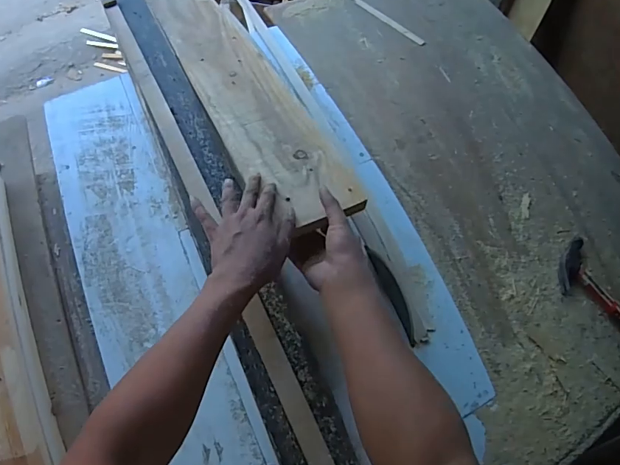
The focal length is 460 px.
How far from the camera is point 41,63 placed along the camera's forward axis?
5.806 feet

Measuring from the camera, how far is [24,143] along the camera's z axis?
0.683 m

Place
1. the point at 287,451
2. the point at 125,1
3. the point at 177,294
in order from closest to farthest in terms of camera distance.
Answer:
the point at 287,451
the point at 177,294
the point at 125,1

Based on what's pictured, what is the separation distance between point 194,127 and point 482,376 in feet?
1.933

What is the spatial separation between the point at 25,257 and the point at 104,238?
0.128 metres

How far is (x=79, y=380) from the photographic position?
536 mm

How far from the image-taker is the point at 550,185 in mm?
783

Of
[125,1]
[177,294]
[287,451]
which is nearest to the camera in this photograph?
[287,451]

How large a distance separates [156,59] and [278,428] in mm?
658

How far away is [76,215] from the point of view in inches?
25.04

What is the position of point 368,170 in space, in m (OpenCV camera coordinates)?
(0.096, -0.098, 0.739)

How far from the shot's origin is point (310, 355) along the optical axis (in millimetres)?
579

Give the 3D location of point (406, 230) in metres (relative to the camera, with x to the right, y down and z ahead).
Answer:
(0.150, -0.002, 0.695)

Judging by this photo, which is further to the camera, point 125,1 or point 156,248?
point 125,1

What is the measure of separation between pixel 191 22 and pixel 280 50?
19.8 cm

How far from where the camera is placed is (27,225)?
1.991 feet

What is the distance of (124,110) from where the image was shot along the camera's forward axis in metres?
0.740

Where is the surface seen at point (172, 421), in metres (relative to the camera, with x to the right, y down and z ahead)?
(-0.109, 0.165, 0.360)

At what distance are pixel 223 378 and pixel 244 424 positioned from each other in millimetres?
68

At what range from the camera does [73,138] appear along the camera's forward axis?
0.698m

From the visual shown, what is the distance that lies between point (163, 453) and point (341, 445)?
10.31 inches
